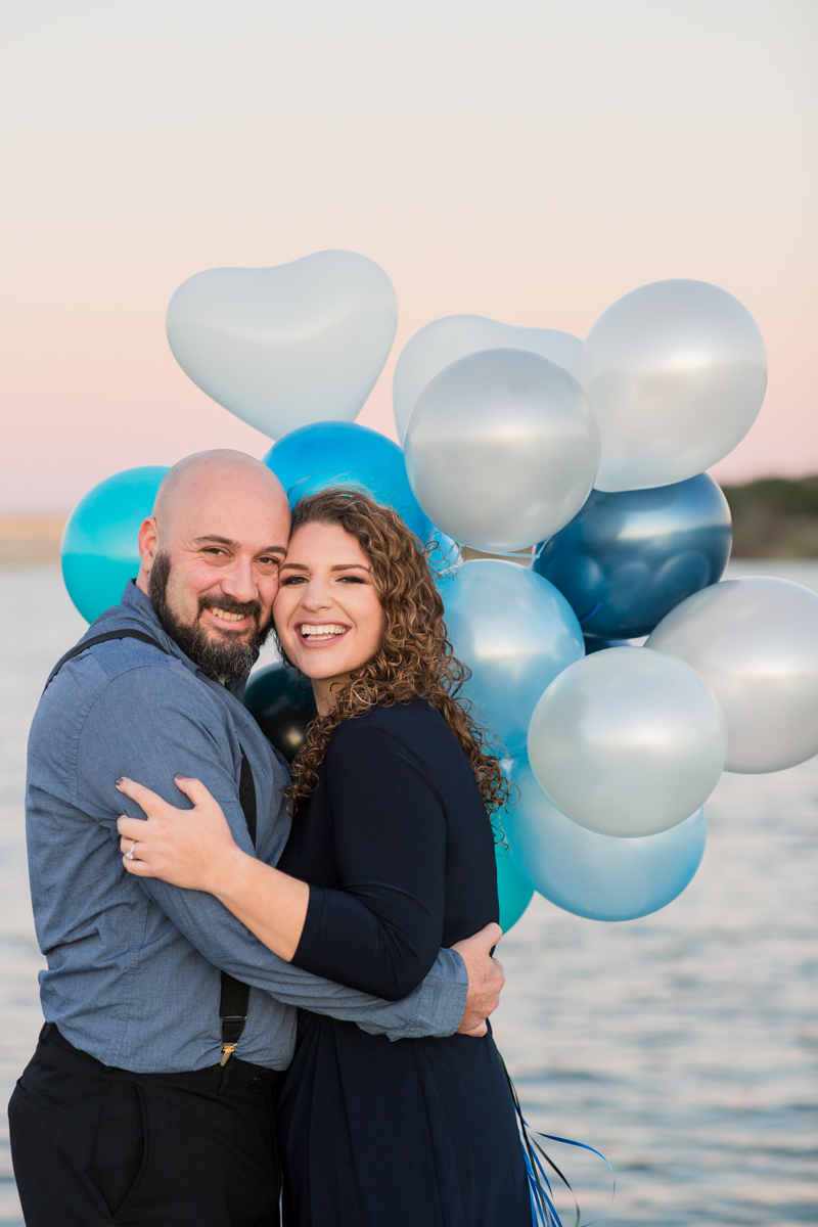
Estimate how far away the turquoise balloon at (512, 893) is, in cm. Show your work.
Endpoints: (501, 844), (506, 932)
True size ~ 20.1 cm
Apparent size = sqrt((506 - 501)**2 + (932 - 844)**2) = 88 px
Focal length ~ 1200 px
Depth = focal length * true size / apparent size = 1200 * 20.1 / 88 = 274.1 cm
